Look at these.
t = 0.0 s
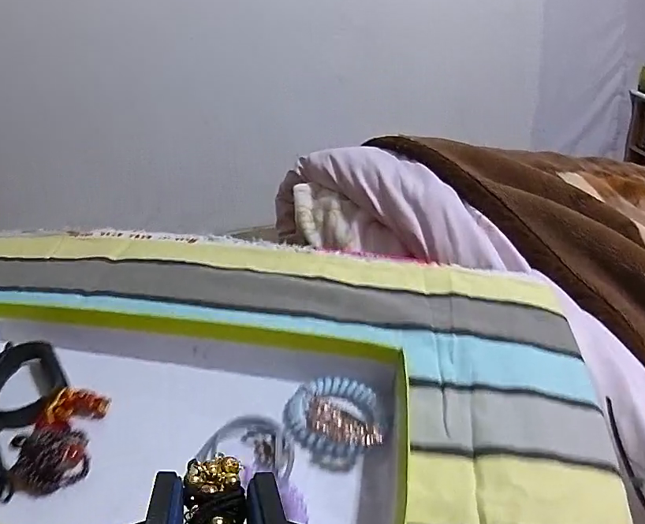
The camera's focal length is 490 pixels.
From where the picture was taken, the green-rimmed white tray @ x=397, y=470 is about 7.8 inches away.
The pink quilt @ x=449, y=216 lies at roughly 21.5 inches from the camera.
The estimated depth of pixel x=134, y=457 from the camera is 8.4 inches.
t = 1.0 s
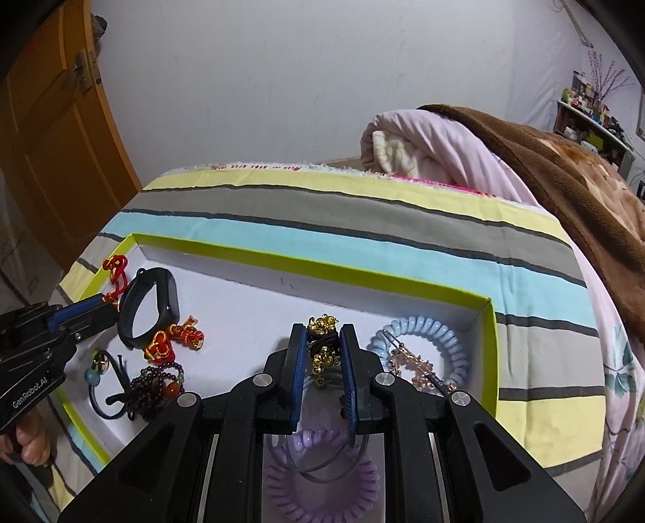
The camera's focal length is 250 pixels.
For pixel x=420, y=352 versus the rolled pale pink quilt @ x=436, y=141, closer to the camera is pixel x=420, y=352.
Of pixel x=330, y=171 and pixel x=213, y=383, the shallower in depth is pixel x=213, y=383.
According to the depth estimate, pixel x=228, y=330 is 5.7 inches from the camera.
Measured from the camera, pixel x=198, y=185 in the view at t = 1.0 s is 10.9 inches away.
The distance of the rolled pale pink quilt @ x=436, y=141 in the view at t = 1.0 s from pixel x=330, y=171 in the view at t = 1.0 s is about 9.9 inches.
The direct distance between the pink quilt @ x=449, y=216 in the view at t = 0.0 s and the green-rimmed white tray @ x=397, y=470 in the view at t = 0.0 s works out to 15.4 inches.
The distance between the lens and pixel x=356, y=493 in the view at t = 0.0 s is 8.2 inches.
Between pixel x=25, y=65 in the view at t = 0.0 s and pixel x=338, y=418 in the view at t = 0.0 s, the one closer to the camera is pixel x=338, y=418 in the view at t = 0.0 s.
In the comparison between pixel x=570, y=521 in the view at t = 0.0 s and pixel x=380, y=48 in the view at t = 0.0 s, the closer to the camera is pixel x=570, y=521 in the view at t = 0.0 s.
